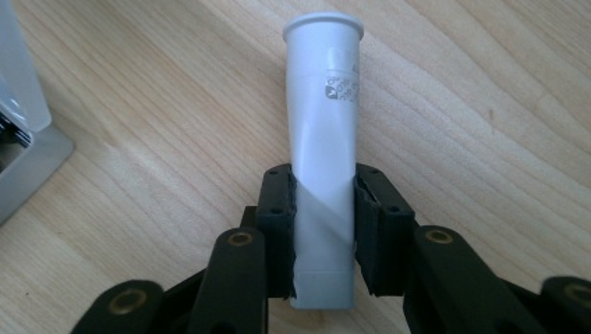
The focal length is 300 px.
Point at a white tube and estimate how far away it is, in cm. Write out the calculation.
Location: (322, 35)
Edges: (292, 160), (354, 160)
Apparent size = 354 - 292 = 62 px
Physical size: about 1.6 cm
Depth = focal length * physical size / apparent size = 300 * 1.6 / 62 = 7.7 cm
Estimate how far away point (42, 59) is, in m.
0.11
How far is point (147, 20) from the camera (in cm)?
11.4
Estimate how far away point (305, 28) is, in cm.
8.4
